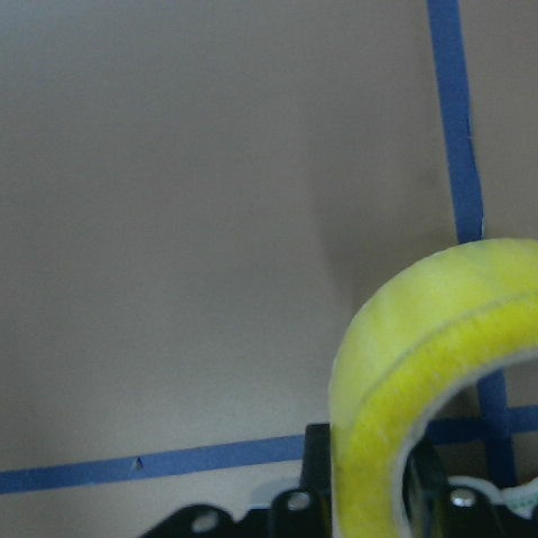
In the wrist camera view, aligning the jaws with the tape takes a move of 1.1 inches to the right and 2.0 inches up.
